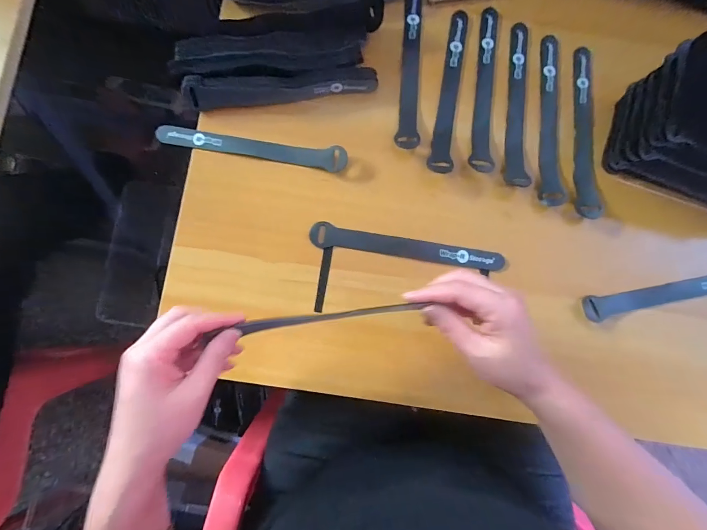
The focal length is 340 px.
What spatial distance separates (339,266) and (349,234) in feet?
0.113

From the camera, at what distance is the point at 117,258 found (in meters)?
0.727

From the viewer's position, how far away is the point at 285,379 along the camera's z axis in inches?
12.87

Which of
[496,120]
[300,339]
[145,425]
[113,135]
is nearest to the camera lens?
[145,425]

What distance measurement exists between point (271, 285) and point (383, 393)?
15.4 centimetres

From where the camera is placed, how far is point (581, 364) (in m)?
0.367

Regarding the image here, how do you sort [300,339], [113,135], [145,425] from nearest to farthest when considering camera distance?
[145,425] → [300,339] → [113,135]

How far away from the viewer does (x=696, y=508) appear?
0.268 m

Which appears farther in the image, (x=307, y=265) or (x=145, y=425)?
(x=307, y=265)

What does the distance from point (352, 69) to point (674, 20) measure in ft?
1.340

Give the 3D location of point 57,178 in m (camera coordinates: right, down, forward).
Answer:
(-0.529, -0.154, 0.611)

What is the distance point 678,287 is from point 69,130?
37.09 inches

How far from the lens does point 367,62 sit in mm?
386

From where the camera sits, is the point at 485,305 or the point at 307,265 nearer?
the point at 485,305

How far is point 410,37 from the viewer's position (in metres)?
0.395

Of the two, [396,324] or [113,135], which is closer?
[396,324]

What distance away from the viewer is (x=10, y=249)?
54.4cm

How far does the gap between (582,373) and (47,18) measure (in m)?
0.951

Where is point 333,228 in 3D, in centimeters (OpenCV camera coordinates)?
(-2.1, -3.7, 35.3)

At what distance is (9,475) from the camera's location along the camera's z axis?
53.2 cm

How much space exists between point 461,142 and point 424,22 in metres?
0.156

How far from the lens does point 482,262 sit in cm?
35.3

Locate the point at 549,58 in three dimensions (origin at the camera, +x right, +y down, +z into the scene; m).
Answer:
(0.228, -0.240, 0.397)
